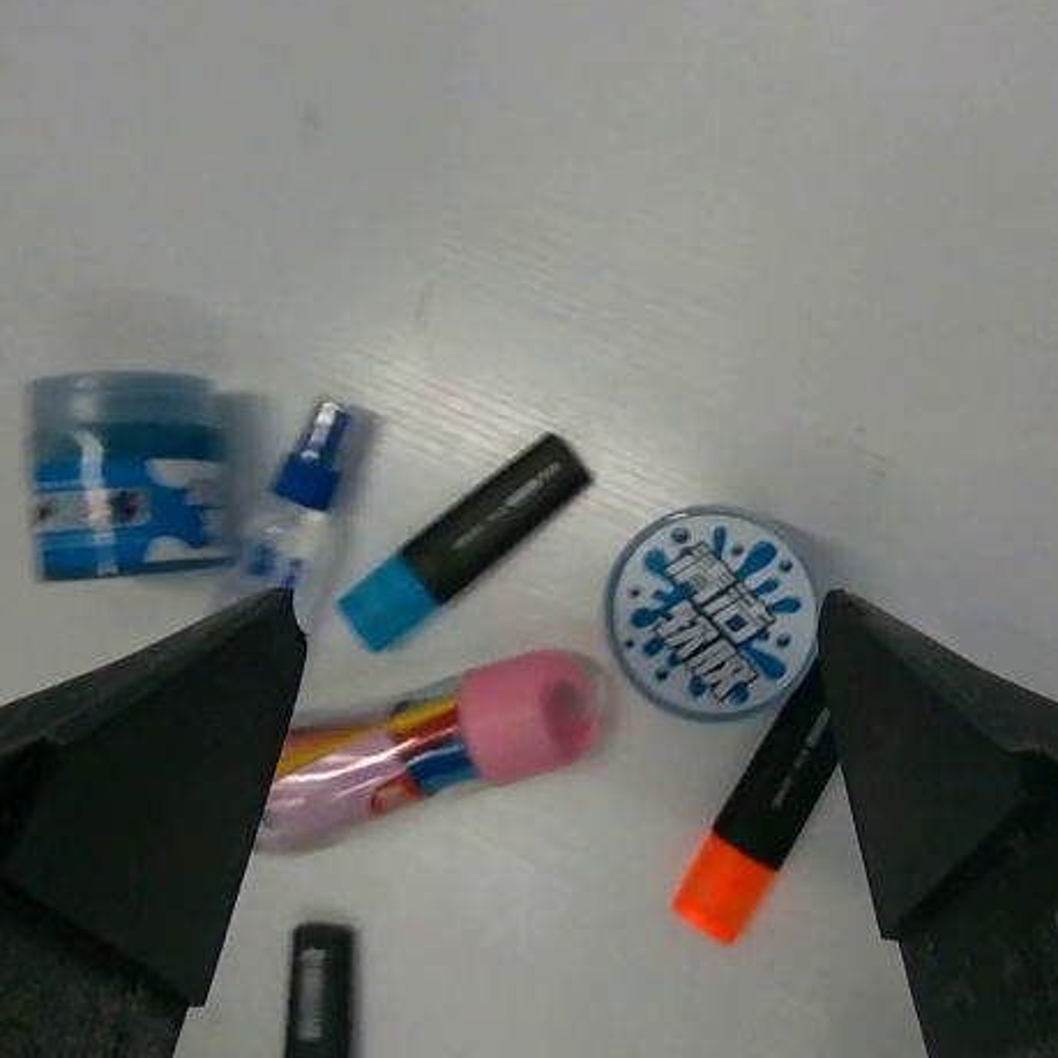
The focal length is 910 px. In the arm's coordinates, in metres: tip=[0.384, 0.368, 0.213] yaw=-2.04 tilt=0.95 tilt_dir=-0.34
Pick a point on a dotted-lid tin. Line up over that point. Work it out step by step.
Dotted-lid tin: pixel (713, 602)
Where the gripper would land: (648, 589)
Offset right in the image ≈ 0.019 m
Offset up in the image ≈ -0.004 m
Image right, in the arm's axes = (cos(yaw), sin(yaw)) = (cos(-2.04), sin(-2.04)) = (-0.452, -0.892)
Image up, in the arm's axes = (-sin(yaw), cos(yaw)) = (0.892, -0.452)
Move = offset right · image right + offset up · image up = 0.019 · (-0.452, -0.892) + (-0.004) · (0.892, -0.452) = (-0.012, -0.015) m
Goal = tip + move = (0.384, 0.368) + (-0.012, -0.015) = (0.372, 0.353) m
Distance to move = √((-0.012)² + (-0.015)²) = 0.019 m
Already lined up (within 0.02 m)? 0.019 < 0.02, so yes
